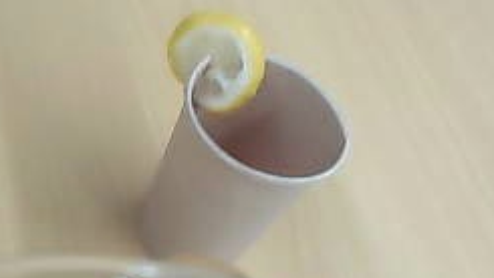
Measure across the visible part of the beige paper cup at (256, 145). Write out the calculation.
Physical span ~ 9.2 cm
Edges: (217, 259), (285, 65)
Span in the image = sqrt((285 - 217)**2 + (259 - 65)**2) = 206 px
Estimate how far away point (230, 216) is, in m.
0.39
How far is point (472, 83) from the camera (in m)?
0.64
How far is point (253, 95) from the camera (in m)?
0.41
